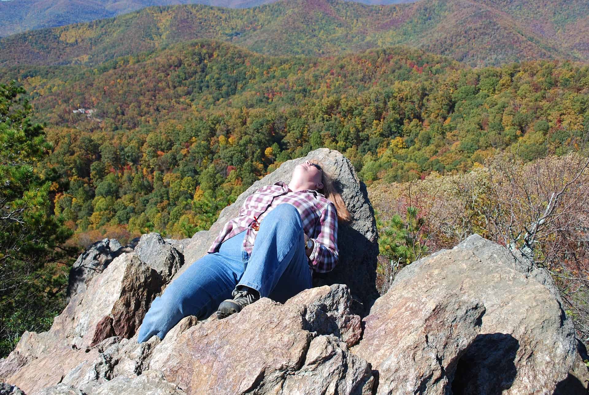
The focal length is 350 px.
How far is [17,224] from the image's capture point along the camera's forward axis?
6.41m

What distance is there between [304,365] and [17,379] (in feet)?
7.11

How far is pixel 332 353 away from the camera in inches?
62.1

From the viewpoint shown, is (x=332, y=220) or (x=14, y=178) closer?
(x=332, y=220)

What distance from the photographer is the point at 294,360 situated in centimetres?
155

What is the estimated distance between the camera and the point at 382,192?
15992 millimetres

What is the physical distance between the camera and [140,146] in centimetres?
4859

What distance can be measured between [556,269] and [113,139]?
56620 mm

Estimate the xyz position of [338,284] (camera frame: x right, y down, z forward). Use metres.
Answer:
(0.27, 0.53, 2.15)

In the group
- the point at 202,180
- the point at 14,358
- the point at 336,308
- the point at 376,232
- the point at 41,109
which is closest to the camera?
the point at 336,308

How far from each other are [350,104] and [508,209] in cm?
4682

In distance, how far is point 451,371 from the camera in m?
1.81

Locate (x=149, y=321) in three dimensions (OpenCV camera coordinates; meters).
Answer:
(-0.90, 0.77, 2.19)

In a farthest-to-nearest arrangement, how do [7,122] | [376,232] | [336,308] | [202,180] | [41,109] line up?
[41,109] > [202,180] > [7,122] > [376,232] > [336,308]

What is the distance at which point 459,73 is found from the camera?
180 feet

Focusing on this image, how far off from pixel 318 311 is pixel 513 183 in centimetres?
521

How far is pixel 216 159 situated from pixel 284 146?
940 centimetres

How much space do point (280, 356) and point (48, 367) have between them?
1.78m

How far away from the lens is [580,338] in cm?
365

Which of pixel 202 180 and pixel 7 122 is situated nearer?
pixel 7 122

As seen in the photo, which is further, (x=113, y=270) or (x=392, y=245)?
(x=392, y=245)

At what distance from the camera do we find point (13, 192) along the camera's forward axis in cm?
649

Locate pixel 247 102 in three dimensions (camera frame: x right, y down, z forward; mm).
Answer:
(-10649, -21401, 79375)
